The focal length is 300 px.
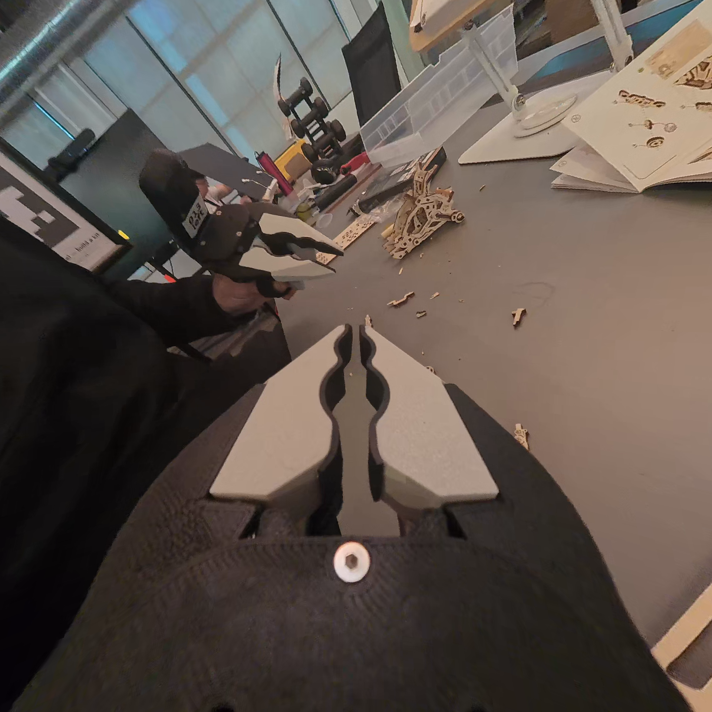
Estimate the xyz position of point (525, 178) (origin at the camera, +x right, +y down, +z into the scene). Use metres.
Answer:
(0.196, -0.205, 0.346)

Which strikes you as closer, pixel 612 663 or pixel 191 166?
pixel 612 663

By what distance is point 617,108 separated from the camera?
0.788 feet

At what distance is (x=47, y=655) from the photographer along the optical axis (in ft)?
0.635

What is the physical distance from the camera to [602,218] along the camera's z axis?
241 millimetres

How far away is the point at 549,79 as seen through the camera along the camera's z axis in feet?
1.621

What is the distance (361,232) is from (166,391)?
0.408 meters

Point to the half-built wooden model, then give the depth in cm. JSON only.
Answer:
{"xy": [419, 216], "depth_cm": 38.7}

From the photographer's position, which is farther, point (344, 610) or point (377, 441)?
point (377, 441)

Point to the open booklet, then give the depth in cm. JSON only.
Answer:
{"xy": [635, 138], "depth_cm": 23.6}

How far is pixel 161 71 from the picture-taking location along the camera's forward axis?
3.768m

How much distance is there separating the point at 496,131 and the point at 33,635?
2.443 feet

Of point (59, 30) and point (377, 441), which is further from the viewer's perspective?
point (59, 30)

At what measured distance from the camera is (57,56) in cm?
309.3

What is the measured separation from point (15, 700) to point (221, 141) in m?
5.533

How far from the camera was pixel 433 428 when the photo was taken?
7.9cm

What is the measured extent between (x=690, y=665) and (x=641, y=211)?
26.5cm

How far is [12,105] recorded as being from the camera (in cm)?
315.9

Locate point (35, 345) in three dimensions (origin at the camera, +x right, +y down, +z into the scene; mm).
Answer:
(-248, -8, 231)
